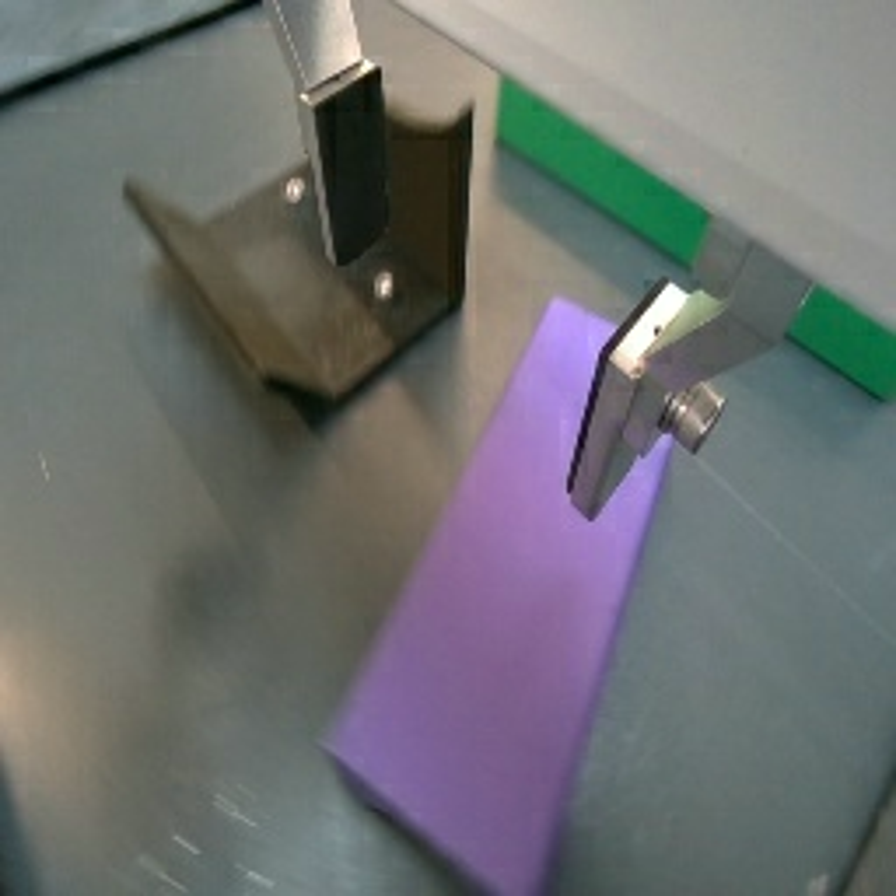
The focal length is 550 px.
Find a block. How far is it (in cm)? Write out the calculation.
Location: (467, 719)
Opposite edges: (427, 547), (612, 639)
Size in the image = sqrt((612 - 427)**2 + (639 - 547)**2) = 207 px
True size ~ 5.7 cm
Distance = focal length * true size / size in the image = 550 * 5.7 / 207 = 15.1 cm
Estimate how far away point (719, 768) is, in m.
0.172
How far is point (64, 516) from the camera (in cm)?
21.0
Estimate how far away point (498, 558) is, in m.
0.165
